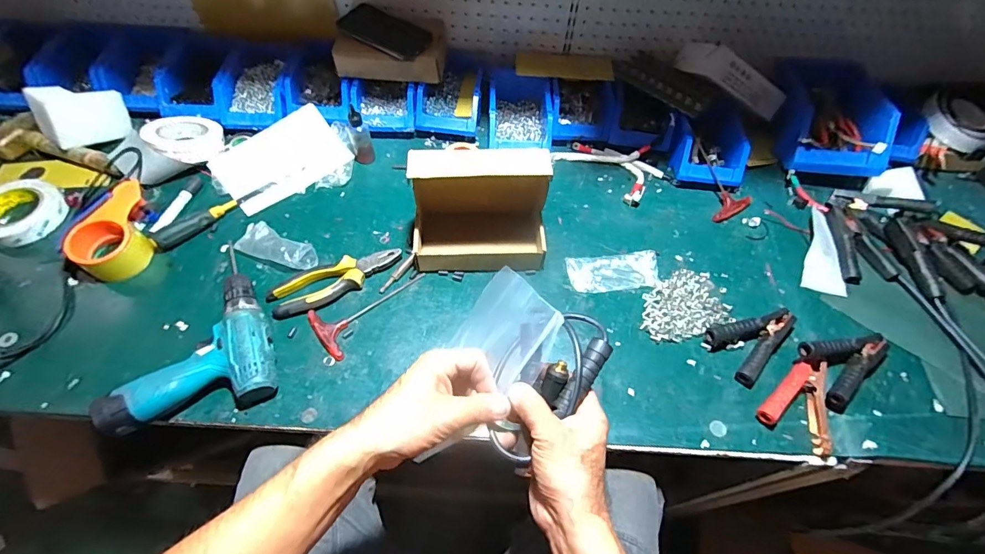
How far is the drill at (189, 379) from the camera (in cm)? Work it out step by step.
Edge pixels: (244, 275), (102, 433)
Actual span across the line of sight ≈ 28.4 cm
Apparent span = √((244 − 102)² + (433 − 275)²) = 212 px
Focal length ≈ 440 px
Depth = focal length × actual span ÷ apparent span = 440 × 28.4 ÷ 212 = 58.9 cm
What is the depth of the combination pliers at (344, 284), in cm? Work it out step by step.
Edge pixels: (273, 309), (402, 254)
Actual span across the line of sight ≈ 21.3 cm
Apparent span = √((402 − 273)² + (309 − 254)²) = 140 px
Depth = focal length × actual span ÷ apparent span = 440 × 21.3 ÷ 140 = 66.9 cm
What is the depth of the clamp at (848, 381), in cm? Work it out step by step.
Edge pixels: (797, 348), (889, 348)
Actual span across the line of sight ≈ 12.5 cm
Apparent span = 889 − 797 = 92 px
Depth = focal length × actual span ÷ apparent span = 440 × 12.5 ÷ 92 = 59.8 cm
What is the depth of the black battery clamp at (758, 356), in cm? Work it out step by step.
Edge pixels: (786, 309), (736, 381)
Actual span across the line of sight ≈ 12.6 cm
Apparent span = √((786 − 736)² + (381 − 309)²) = 88 px
Depth = focal length × actual span ÷ apparent span = 440 × 12.6 ÷ 88 = 63.0 cm
